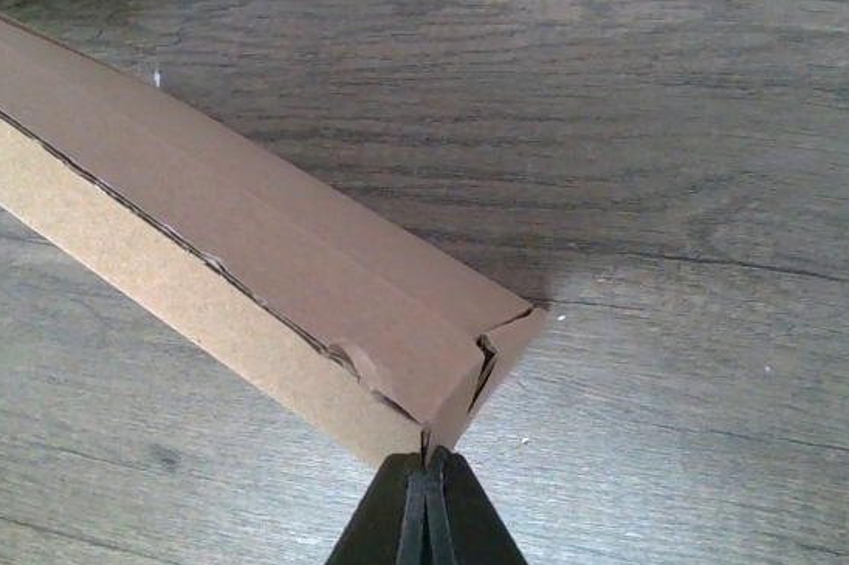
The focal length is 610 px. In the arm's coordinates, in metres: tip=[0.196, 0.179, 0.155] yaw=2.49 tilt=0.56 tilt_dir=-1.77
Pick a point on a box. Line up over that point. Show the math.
Box: pixel (366, 330)
Going straight down, the gripper lands at: (522, 382)
Offset right in the picture: about -0.015 m
Offset up in the picture: about 0.024 m
Picture right, in the arm's axes = (cos(yaw), sin(yaw)) = (cos(2.49), sin(2.49)) = (-0.795, 0.606)
Picture up, in the arm's axes = (-sin(yaw), cos(yaw)) = (-0.606, -0.795)
Move = offset right * picture right + offset up * picture up = -0.015 * (-0.795, 0.606) + 0.024 * (-0.606, -0.795) = (-0.003, -0.028) m
Goal = tip + move = (0.196, 0.179) + (-0.003, -0.028) = (0.193, 0.151) m
Distance to move = sqrt((-0.003)^2 + (-0.028)^2) = 0.028 m
Lined up before the move (within 0.02 m)? 0.028 >= 0.02, so no
